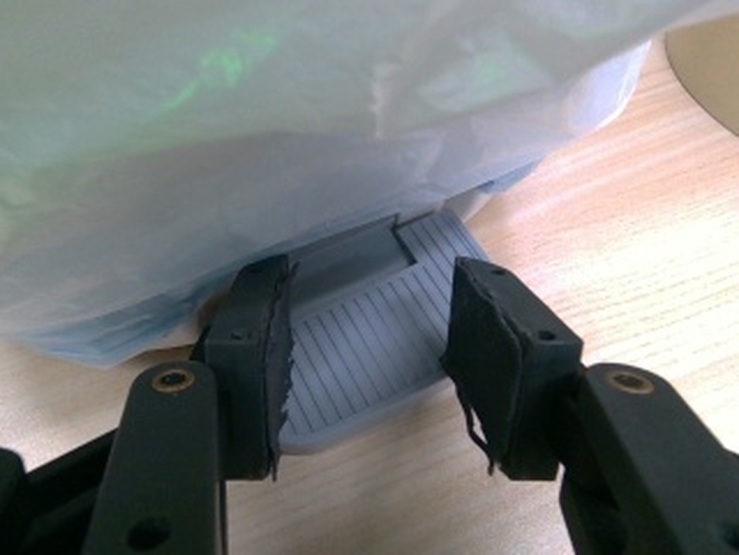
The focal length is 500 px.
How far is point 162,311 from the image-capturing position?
95 mm

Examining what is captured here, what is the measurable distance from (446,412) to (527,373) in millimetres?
35

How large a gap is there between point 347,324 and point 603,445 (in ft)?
0.20

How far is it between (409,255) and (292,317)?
0.04m

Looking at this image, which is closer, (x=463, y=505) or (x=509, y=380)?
(x=509, y=380)

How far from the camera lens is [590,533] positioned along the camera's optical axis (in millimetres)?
63

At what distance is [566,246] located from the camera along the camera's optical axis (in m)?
0.16

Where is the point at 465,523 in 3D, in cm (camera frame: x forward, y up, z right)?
(11.6, -5.6, 2.2)

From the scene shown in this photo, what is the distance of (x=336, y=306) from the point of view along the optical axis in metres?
0.12

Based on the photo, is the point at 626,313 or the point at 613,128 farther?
the point at 613,128

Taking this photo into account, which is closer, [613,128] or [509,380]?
[509,380]

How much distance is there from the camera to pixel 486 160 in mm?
100

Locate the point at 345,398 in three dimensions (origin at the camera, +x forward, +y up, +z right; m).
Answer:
(0.100, -0.024, -0.005)

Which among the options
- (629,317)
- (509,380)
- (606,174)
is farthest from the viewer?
(606,174)

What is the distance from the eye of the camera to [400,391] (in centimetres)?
10.3

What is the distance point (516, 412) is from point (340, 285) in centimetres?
5.5

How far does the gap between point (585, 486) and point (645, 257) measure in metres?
0.11

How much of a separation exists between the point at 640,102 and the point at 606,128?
0.093 ft

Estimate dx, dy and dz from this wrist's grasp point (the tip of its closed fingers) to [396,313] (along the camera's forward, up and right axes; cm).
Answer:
(0.2, -0.2, 0.5)

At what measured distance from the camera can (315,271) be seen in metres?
0.12

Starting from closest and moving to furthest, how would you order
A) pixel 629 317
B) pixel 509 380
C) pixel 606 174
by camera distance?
1. pixel 509 380
2. pixel 629 317
3. pixel 606 174

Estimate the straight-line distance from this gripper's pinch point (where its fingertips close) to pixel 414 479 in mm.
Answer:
43

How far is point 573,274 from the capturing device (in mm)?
150

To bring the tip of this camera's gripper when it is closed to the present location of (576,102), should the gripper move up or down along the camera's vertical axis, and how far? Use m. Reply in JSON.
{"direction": "up", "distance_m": 0.038}

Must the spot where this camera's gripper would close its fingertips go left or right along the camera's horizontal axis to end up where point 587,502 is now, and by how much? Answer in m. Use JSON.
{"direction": "right", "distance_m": 0.027}

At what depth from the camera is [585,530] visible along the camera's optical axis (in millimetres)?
64

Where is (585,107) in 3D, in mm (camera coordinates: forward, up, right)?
(96, 31, 40)
